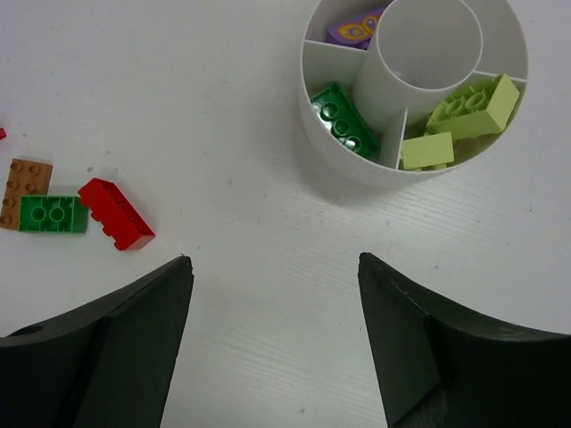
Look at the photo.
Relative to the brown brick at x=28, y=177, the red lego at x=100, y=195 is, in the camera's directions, 7.7 cm right, 1.7 cm down and 2.3 cm back.
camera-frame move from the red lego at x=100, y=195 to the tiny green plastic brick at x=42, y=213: 5.9 cm left, 1.4 cm down and 1.5 cm forward
